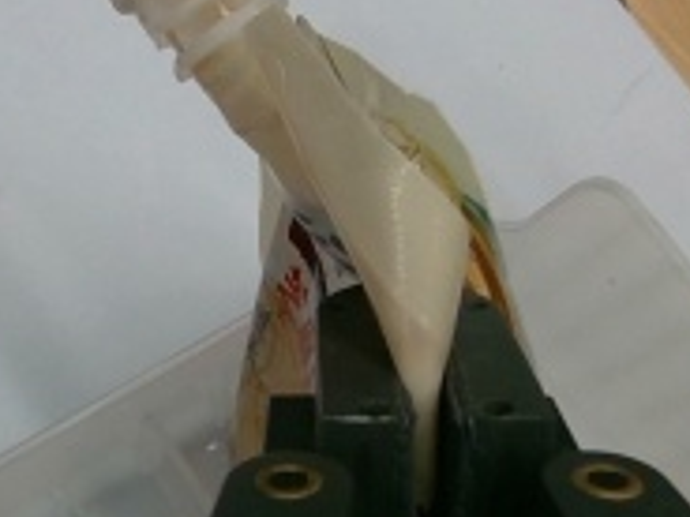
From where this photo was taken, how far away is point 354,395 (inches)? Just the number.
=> 3.2
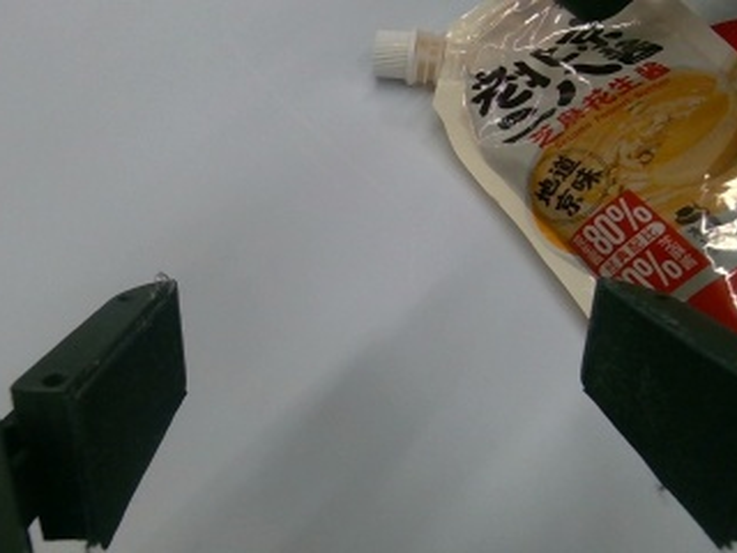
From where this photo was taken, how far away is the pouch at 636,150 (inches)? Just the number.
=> 6.0
